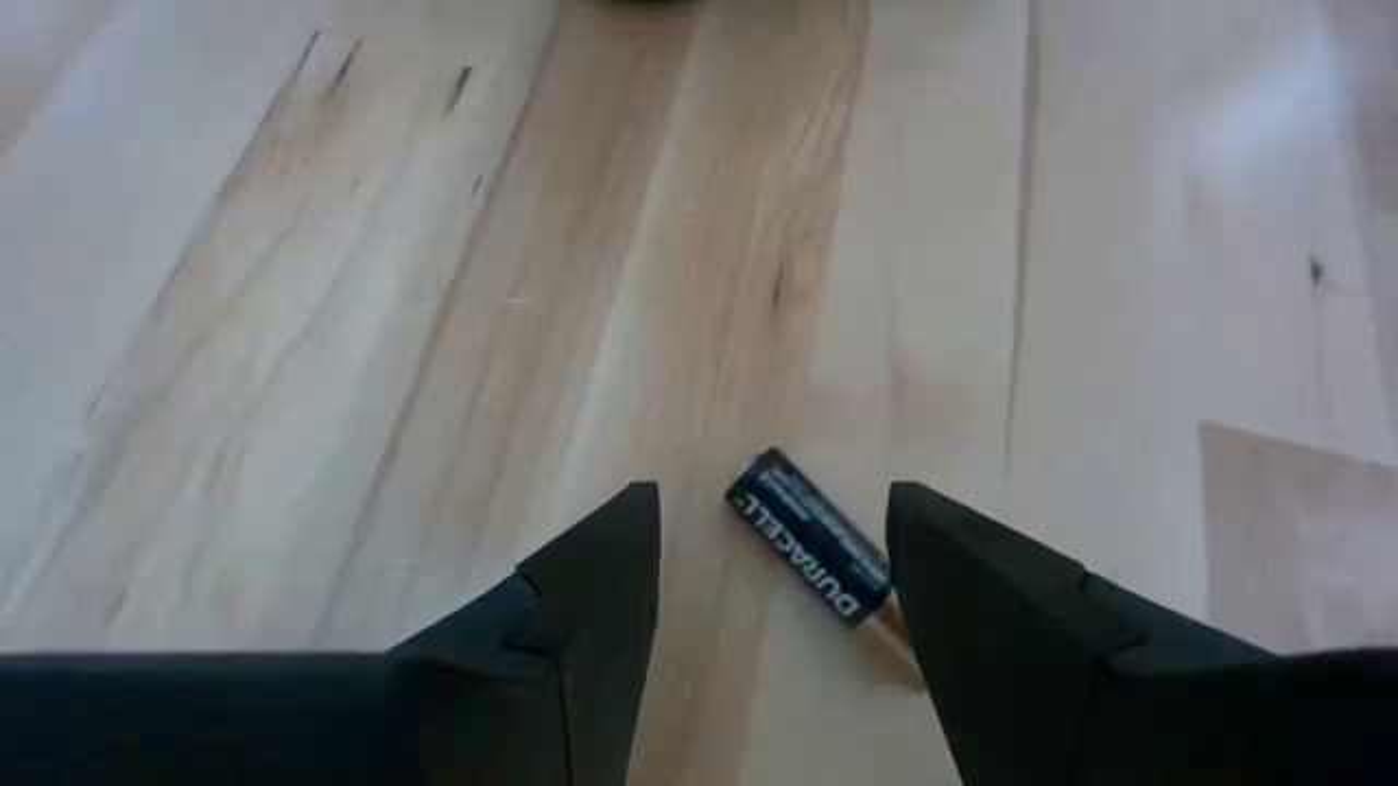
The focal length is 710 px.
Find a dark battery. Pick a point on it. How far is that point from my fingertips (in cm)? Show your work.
Where the fingertips would meet: pixel (771, 523), depth ≈ 11.0 cm
Dark battery: pixel (778, 501), depth ≈ 12.6 cm
Ahead = object depth - fingertip depth = 12.6 - 11.0 = 1.6 cm
Right of the fingertips ≈ 0.3 cm
Down from the fingertips ≈ -0.1 cm
Straight-line distance = √(ahead² + right² + down²) = √(1.6² + 0.3² + (-0.1)²) = 1.6 cm
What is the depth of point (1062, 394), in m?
0.15
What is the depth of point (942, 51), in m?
0.19
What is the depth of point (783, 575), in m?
0.13
